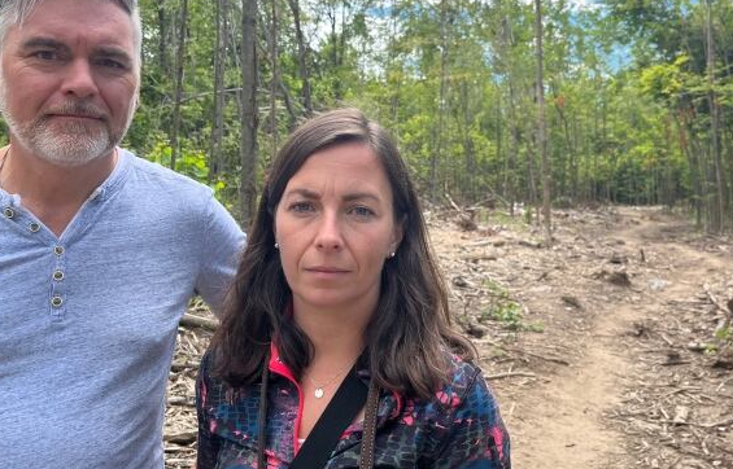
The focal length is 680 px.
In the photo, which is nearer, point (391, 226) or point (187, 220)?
point (391, 226)

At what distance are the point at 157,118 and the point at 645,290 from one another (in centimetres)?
872

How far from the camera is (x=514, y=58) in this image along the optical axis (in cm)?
2157

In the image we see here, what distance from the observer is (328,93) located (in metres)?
15.2

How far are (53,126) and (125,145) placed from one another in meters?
7.95

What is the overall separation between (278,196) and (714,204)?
2320 centimetres

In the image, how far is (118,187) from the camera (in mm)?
1762

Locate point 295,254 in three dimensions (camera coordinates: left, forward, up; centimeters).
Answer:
(15, 147, -4)

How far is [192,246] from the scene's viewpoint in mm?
1839

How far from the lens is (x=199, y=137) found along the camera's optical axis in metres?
13.5

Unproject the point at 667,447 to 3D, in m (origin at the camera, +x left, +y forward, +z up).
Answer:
(-2.09, 4.65, -1.48)

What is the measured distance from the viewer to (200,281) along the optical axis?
1.92m

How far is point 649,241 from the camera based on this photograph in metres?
18.5

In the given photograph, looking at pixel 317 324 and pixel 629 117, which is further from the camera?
pixel 629 117

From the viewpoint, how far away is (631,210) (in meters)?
31.1

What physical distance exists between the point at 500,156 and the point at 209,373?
25.8 m

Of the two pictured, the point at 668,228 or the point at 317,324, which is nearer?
the point at 317,324

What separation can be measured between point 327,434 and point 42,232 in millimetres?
822

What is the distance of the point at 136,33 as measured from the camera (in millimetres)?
1760

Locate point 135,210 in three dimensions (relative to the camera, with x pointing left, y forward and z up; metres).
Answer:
(0.58, 1.75, 0.06)

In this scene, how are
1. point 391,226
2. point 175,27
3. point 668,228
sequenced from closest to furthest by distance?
1. point 391,226
2. point 175,27
3. point 668,228

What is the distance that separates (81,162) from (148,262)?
0.94 ft

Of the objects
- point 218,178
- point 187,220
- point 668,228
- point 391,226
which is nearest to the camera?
point 391,226
